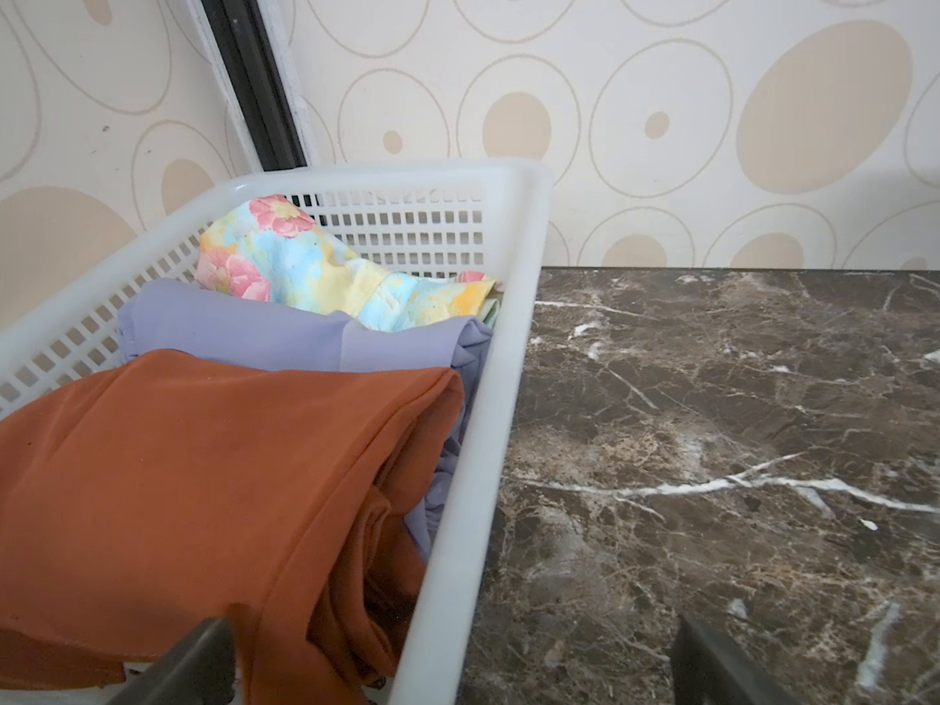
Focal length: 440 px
Question: Is the closest approach of the TCP's axis to the white basket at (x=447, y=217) within 3 cm?
Answer: No.

Question: Tell me how far into the scene the white basket sits, measured from the camera.
Answer: Approx. 33.0 cm.

